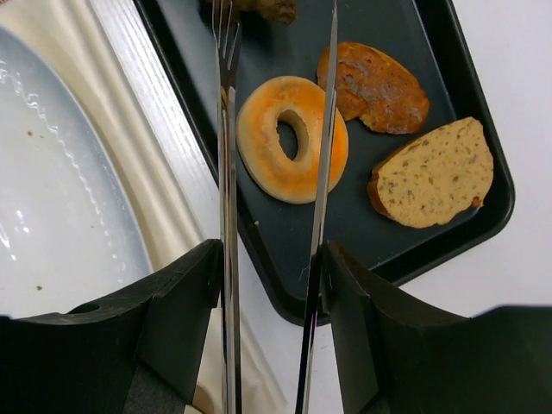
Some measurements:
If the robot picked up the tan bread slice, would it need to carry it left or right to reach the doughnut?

Left.

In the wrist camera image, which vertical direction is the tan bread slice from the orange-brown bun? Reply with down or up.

Down.

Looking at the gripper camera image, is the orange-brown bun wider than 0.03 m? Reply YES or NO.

YES.

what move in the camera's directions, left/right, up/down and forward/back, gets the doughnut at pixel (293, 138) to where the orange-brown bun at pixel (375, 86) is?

Right 0.065 m / up 0.039 m / back 0.012 m.

